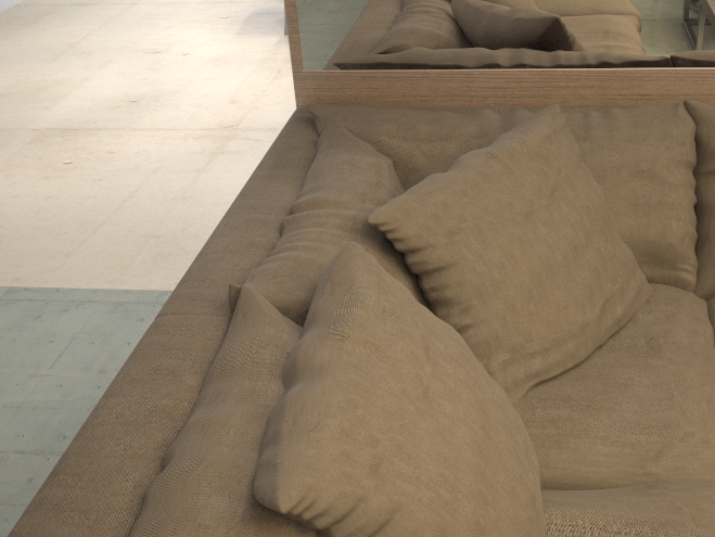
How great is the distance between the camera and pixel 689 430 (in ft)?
4.47

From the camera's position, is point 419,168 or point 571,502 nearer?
point 571,502

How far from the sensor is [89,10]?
5377 mm

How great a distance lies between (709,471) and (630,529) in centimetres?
18

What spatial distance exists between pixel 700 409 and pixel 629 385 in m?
0.11

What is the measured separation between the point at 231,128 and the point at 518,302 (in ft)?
7.79

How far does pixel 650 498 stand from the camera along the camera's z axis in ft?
4.18

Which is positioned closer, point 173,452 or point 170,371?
point 173,452

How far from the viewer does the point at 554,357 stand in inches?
57.9

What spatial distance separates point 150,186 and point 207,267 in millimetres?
1885

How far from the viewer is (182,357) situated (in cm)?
123

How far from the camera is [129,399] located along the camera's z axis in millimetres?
1162

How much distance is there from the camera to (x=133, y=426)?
3.66 feet

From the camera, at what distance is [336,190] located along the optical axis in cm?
155

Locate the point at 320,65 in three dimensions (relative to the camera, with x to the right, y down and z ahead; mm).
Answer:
(-77, -423, 1985)

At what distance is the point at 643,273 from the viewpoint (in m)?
1.69

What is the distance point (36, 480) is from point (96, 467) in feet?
3.41

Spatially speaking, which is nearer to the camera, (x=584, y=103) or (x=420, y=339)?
(x=420, y=339)

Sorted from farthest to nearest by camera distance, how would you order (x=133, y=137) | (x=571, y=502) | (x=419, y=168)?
1. (x=133, y=137)
2. (x=419, y=168)
3. (x=571, y=502)

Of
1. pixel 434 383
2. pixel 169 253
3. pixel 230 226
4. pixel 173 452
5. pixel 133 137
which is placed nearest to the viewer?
pixel 173 452

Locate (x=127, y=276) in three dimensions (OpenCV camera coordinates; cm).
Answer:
(-63, 2, 271)

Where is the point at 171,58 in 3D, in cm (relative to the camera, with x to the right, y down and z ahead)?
(-86, -98, 448)

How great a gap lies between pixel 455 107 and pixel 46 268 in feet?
4.67
